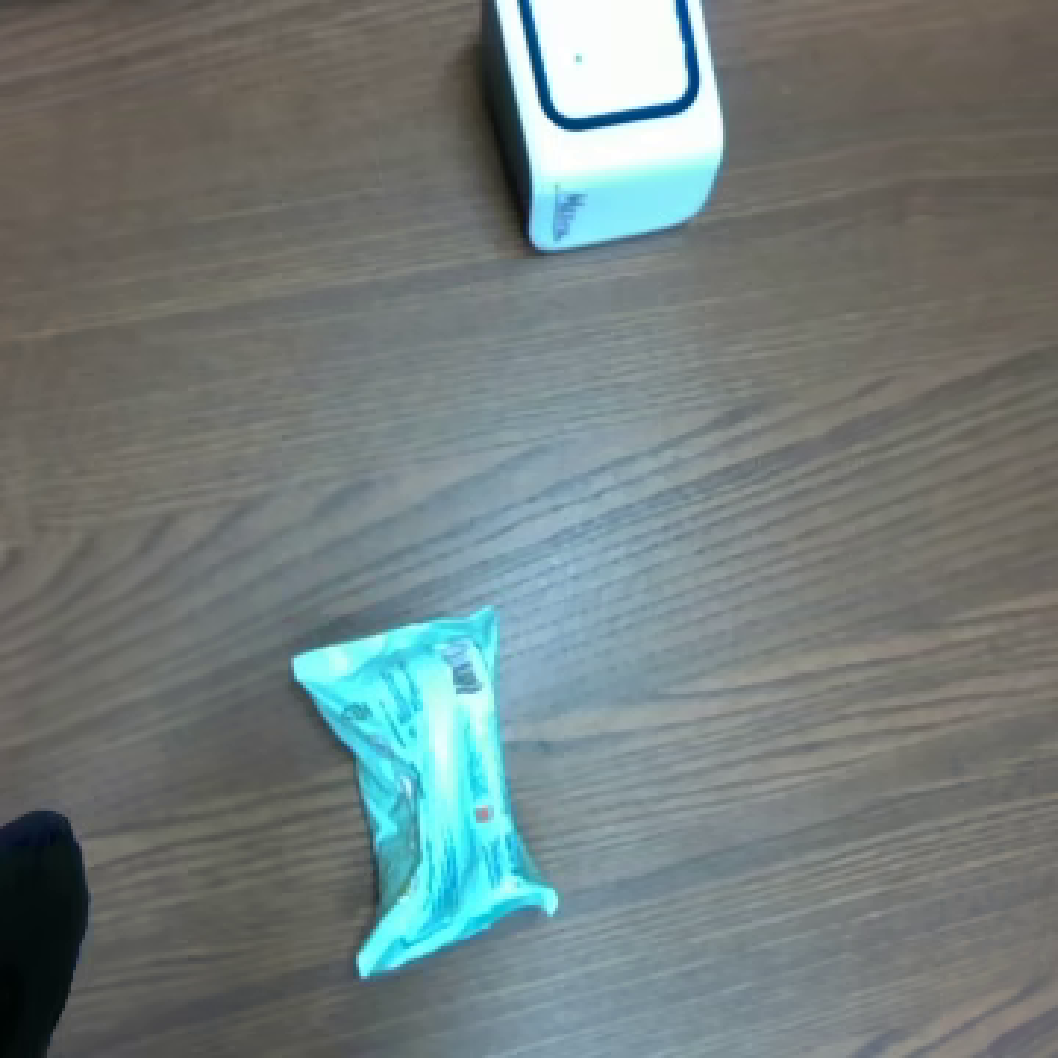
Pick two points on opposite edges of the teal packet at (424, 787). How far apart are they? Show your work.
Real size ≈ 12.2 cm
Opposite edges: (391, 633), (458, 940)
Size in the image = √((458 - 391)² + (940 - 633)²) = 314 px
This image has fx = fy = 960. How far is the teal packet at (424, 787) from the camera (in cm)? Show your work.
Distance = focal length × real size / size in the image = 960 × 12.2 / 314 = 37.3 cm
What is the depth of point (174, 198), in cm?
43.5
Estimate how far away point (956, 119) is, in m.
0.507
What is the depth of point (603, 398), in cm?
44.6
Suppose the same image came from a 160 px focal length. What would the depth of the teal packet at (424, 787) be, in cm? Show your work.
Distance = focal length × real size / size in the image = 160 × 12.2 / 314 = 6.2 cm
